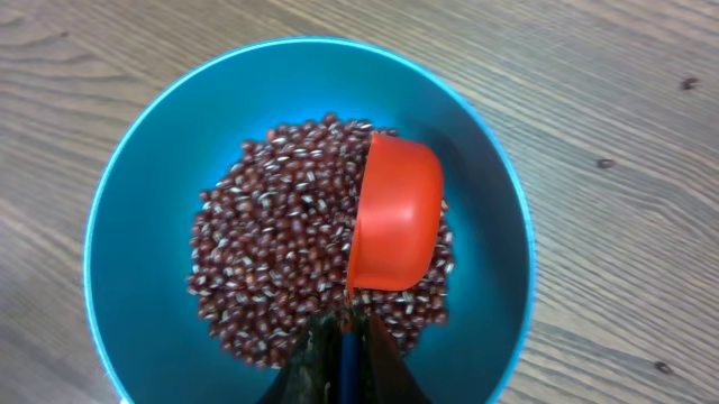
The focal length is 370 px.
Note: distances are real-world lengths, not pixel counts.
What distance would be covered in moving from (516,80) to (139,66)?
254mm

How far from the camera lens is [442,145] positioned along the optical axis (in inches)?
6.27

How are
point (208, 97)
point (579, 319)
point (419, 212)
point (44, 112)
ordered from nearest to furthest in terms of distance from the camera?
point (419, 212) → point (208, 97) → point (579, 319) → point (44, 112)

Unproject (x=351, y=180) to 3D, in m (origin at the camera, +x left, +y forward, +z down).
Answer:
(0.003, 0.182, -0.010)

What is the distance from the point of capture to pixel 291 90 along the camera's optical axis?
16.4 cm

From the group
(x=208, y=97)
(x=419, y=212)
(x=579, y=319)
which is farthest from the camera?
(x=579, y=319)

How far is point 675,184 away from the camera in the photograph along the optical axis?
22.1 centimetres

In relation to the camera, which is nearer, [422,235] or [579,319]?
[422,235]

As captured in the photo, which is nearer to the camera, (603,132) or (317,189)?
(317,189)

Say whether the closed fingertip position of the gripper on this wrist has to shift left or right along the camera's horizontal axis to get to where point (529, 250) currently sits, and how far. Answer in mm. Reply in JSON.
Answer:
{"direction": "right", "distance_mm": 59}

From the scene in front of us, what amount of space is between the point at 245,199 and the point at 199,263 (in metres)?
0.040

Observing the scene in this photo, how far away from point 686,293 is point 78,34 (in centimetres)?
43.4

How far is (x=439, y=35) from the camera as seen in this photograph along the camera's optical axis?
0.237 metres

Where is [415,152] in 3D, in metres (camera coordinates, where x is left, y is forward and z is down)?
(-0.022, 0.140, -0.018)

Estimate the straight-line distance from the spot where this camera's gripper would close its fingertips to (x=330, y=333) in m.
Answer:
0.018

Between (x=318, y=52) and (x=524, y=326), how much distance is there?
4.88 inches

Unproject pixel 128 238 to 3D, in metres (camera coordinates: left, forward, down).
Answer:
(0.101, 0.160, 0.017)

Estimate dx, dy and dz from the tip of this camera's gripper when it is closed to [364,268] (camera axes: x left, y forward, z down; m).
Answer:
(-0.003, 0.034, -0.011)

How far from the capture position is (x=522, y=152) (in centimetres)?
22.9

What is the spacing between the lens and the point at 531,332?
0.222m

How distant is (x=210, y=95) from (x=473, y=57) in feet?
0.550

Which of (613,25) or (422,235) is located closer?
(422,235)

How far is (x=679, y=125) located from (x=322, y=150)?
0.725ft

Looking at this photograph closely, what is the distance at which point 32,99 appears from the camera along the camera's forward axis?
0.256 m

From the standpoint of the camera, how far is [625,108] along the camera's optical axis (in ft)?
0.742

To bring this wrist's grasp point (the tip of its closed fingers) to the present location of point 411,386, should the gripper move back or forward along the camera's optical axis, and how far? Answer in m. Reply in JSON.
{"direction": "back", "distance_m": 0.035}

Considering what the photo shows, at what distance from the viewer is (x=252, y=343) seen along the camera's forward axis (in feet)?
0.593
